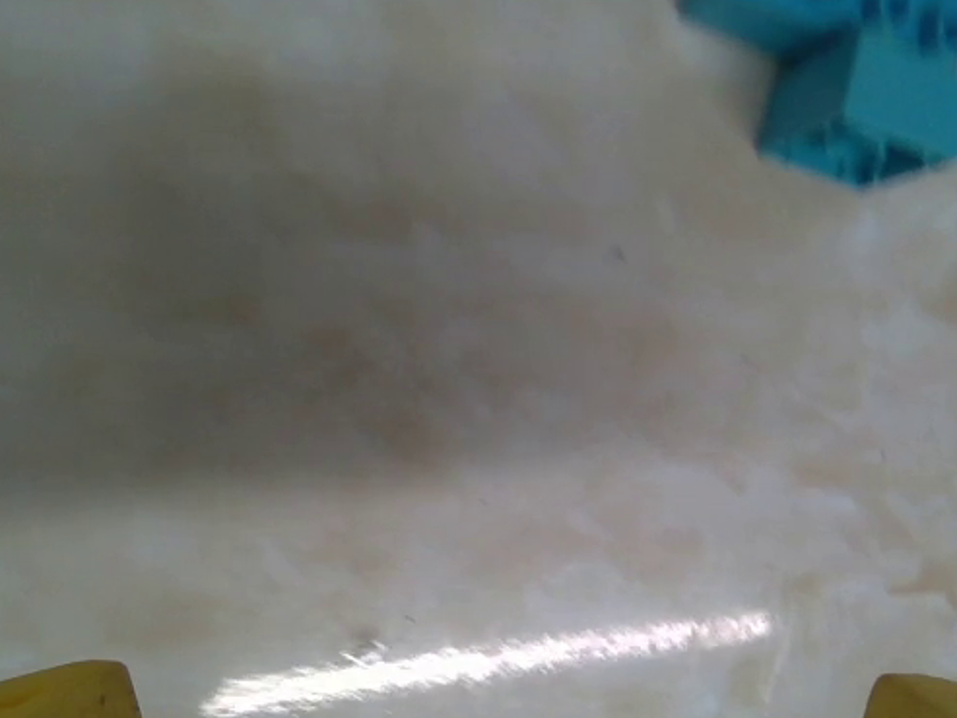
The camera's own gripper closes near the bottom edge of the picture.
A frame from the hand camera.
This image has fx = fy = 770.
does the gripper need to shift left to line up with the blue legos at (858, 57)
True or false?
false
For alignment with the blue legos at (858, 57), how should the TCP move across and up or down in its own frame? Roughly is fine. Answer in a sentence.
To center the blue legos at (858, 57) on the tool axis, the gripper moves 7 centimeters to the right and 7 centimeters up.
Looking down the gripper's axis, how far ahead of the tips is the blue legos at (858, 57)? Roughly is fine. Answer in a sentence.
The approach-axis offset between the TCP and the blue legos at (858, 57) is 11 centimeters.
